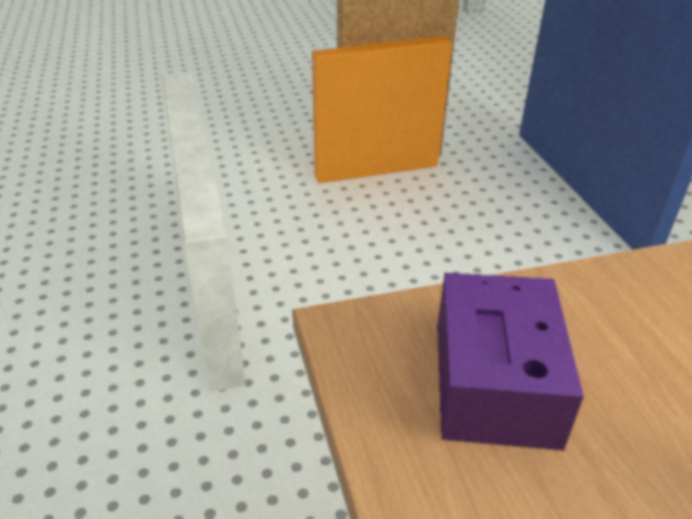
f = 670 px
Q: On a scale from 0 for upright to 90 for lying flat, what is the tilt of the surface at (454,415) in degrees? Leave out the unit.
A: 0
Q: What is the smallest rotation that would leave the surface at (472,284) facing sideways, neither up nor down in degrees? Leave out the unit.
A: 90
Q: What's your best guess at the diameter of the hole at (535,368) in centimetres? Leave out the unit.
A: 1.9
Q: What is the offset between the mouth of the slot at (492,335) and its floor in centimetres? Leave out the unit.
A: 0.6
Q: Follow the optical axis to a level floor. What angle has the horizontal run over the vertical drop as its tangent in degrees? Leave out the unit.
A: 51
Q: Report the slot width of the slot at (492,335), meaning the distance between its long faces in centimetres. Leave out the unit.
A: 2.3
